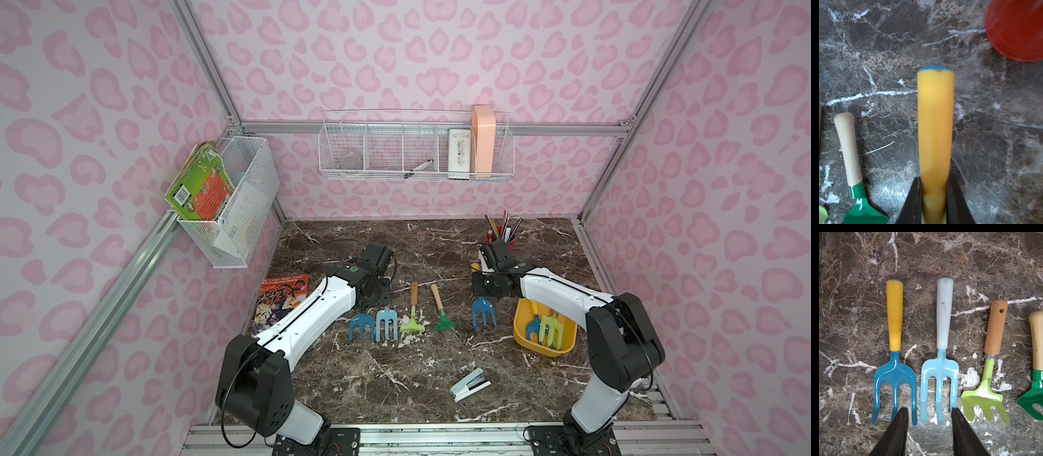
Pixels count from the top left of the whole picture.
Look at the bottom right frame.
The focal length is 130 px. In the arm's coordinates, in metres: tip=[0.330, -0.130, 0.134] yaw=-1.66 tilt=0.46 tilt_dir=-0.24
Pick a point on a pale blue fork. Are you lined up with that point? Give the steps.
Pale blue fork: at (940, 367)
Where the gripper would land: (924, 375)
Offset right in the picture ≈ 0.026 m
Offset up in the picture ≈ 0.012 m
Picture right, in the arm's axes = (cos(yaw), sin(yaw)) = (cos(-1.66), sin(-1.66)) = (-0.089, -0.996)
Picture up, in the arm's axes = (-sin(yaw), cos(yaw)) = (0.996, -0.089)
Move = offset right · picture right + offset up · picture up = 0.026 · (-0.089, -0.996) + 0.012 · (0.996, -0.089) = (0.010, -0.027) m
Goal = tip + move = (0.330, -0.130) + (0.010, -0.027) = (0.340, -0.157) m
Distance to move = √(0.010² + (-0.027)²) = 0.029 m
Lined up (within 0.02 m)? 0.029 ≥ 0.02, so no
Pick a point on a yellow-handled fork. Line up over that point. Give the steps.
Yellow-handled fork: at (894, 367)
Where the gripper would land: (924, 375)
Offset right in the picture ≈ -0.048 m
Offset up in the picture ≈ 0.013 m
Picture right, in the arm's axes = (cos(yaw), sin(yaw)) = (cos(-1.66), sin(-1.66)) = (-0.089, -0.996)
Picture up, in the arm's axes = (-sin(yaw), cos(yaw)) = (0.996, -0.089)
Move = offset right · picture right + offset up · picture up = -0.048 · (-0.089, -0.996) + 0.013 · (0.996, -0.089) = (0.017, 0.047) m
Goal = tip + move = (0.330, -0.130) + (0.017, 0.047) = (0.347, -0.083) m
Distance to move = √(0.017² + 0.047²) = 0.050 m
Lined up already (within 0.02 m)? 0.050 ≥ 0.02, so no
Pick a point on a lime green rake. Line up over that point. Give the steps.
Lime green rake: at (987, 397)
Where the gripper would land: (924, 375)
Offset right in the picture ≈ 0.110 m
Offset up in the picture ≈ -0.038 m
Picture right, in the arm's axes = (cos(yaw), sin(yaw)) = (cos(-1.66), sin(-1.66)) = (-0.089, -0.996)
Picture up, in the arm's axes = (-sin(yaw), cos(yaw)) = (0.996, -0.089)
Move = offset right · picture right + offset up · picture up = 0.110 · (-0.089, -0.996) + (-0.038) · (0.996, -0.089) = (-0.048, -0.106) m
Goal = tip + move = (0.330, -0.130) + (-0.048, -0.106) = (0.282, -0.236) m
Distance to move = √((-0.048)² + (-0.106)²) = 0.116 m
Lined up already (within 0.02 m)? 0.116 ≥ 0.02, so no
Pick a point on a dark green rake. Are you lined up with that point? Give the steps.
Dark green rake: at (1039, 395)
Where the gripper would land: (924, 375)
Offset right in the picture ≈ 0.199 m
Offset up in the picture ≈ -0.034 m
Picture right, in the arm's axes = (cos(yaw), sin(yaw)) = (cos(-1.66), sin(-1.66)) = (-0.089, -0.996)
Picture up, in the arm's axes = (-sin(yaw), cos(yaw)) = (0.996, -0.089)
Move = offset right · picture right + offset up · picture up = 0.199 · (-0.089, -0.996) + (-0.034) · (0.996, -0.089) = (-0.052, -0.195) m
Goal = tip + move = (0.330, -0.130) + (-0.052, -0.195) = (0.278, -0.325) m
Distance to move = √((-0.052)² + (-0.195)²) = 0.202 m
Lined up (within 0.02 m)? 0.202 ≥ 0.02, so no
